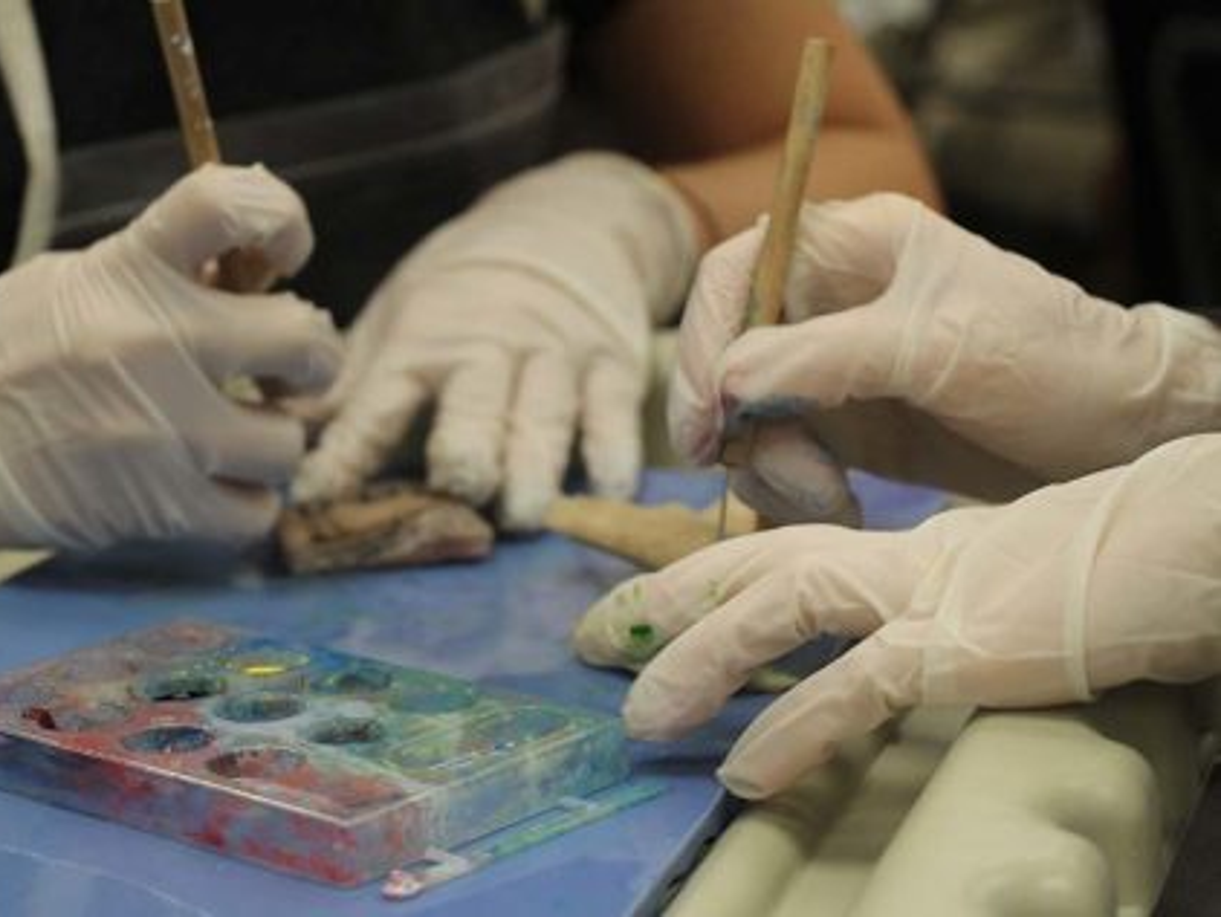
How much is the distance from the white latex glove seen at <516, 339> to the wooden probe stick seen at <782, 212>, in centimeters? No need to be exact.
19
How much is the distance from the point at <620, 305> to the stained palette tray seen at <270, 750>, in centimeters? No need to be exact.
32
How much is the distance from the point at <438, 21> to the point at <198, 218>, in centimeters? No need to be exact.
28
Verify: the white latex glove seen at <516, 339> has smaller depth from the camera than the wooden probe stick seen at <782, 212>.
Nope.
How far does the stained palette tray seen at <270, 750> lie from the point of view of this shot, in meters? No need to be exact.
0.74
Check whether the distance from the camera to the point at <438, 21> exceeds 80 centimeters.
Yep.
